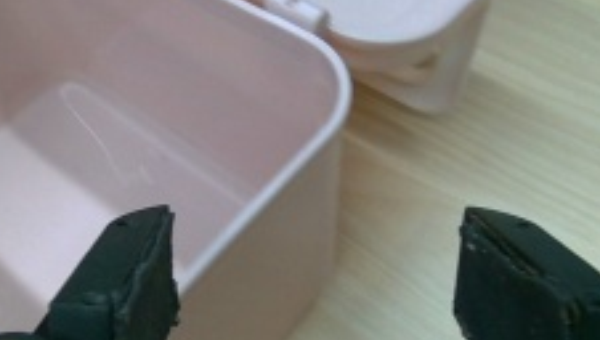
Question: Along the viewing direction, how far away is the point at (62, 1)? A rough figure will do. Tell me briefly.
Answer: About 11 inches from the camera.

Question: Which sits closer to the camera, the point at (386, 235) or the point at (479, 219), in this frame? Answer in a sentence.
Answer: The nearer one is the point at (479, 219).

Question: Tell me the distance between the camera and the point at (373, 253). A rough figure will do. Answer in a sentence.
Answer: That's 11 inches.

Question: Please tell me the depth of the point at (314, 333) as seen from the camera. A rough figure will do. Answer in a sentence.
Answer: The camera is 10 inches from the point at (314, 333).

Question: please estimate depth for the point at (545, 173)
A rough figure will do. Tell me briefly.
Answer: Close to 12 inches.

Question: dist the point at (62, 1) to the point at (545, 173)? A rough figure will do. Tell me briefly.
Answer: Around 10 inches.

